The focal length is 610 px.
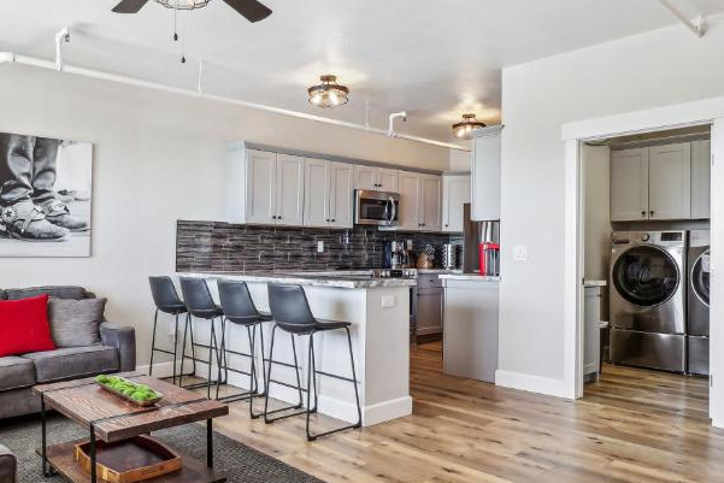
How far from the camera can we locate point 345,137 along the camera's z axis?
7.74 m

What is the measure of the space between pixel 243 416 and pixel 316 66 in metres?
3.03

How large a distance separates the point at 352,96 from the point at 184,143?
1774 millimetres

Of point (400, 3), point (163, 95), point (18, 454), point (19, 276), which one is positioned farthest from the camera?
point (163, 95)

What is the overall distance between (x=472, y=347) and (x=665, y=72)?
266 centimetres

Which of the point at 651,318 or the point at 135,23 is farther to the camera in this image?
the point at 651,318

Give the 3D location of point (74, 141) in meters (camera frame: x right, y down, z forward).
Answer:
(-2.48, -0.86, 5.08)

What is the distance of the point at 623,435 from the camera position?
13.2ft

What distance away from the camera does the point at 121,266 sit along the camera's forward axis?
212 inches

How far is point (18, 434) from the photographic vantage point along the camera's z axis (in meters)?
3.65

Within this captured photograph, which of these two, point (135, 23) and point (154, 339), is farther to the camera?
point (154, 339)

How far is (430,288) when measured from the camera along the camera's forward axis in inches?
322

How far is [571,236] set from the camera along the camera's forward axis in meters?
5.00

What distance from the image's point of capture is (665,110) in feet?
15.0

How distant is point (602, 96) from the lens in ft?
16.1

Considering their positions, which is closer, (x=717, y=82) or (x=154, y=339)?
(x=717, y=82)

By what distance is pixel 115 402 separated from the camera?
2789mm

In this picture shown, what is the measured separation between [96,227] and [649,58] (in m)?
4.58

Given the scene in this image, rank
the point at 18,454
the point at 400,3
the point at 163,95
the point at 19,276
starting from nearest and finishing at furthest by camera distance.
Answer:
the point at 18,454
the point at 400,3
the point at 19,276
the point at 163,95

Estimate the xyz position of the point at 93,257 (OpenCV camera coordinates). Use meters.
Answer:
(-2.38, 0.14, 5.19)

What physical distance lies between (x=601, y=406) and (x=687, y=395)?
93 centimetres

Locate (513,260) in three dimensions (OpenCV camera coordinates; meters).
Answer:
(1.28, 0.17, 5.38)

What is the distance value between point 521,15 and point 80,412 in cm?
366
